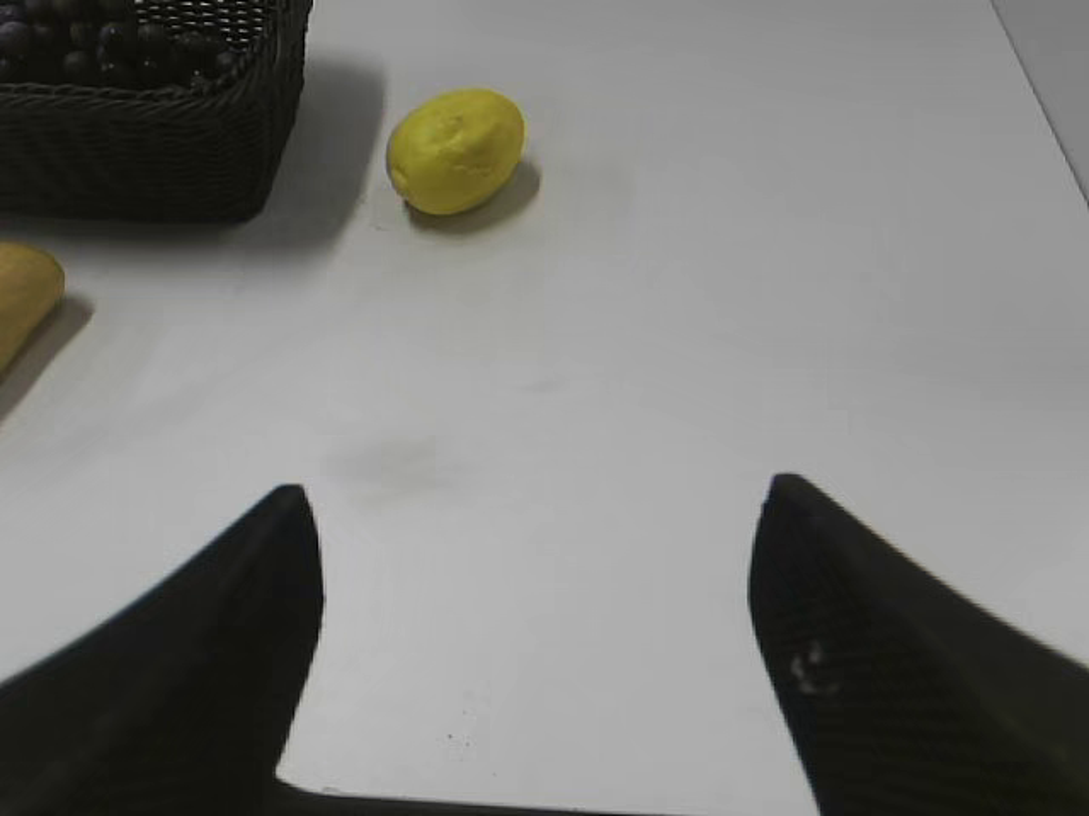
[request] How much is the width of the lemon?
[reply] ~8.1 cm
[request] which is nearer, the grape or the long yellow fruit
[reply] the long yellow fruit
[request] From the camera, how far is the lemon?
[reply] ~43.5 cm
